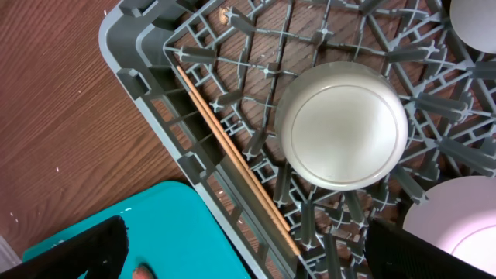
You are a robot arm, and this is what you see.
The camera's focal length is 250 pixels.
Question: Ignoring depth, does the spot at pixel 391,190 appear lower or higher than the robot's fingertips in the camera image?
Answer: higher

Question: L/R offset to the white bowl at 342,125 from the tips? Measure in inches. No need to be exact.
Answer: right 3 in

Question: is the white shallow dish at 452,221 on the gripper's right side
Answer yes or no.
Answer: yes

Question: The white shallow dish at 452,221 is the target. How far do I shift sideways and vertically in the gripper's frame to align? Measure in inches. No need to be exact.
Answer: right 7 in, down 3 in

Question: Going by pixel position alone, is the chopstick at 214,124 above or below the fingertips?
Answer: above

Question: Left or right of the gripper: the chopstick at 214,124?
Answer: left

